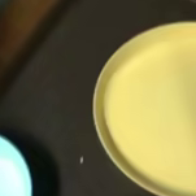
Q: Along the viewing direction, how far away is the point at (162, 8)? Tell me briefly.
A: About 49.8 cm from the camera.
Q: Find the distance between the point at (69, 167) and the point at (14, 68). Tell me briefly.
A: Just about 13.2 cm.
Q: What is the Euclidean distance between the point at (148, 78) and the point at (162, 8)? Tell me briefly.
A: That's roughly 9.0 cm.
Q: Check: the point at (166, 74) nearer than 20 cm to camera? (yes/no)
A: No
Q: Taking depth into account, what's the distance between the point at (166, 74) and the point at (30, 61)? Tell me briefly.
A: 14.4 cm or so.
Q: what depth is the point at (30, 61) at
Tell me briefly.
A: 47.5 cm, roughly.
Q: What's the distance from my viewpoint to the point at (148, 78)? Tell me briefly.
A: 45.8 cm, roughly.
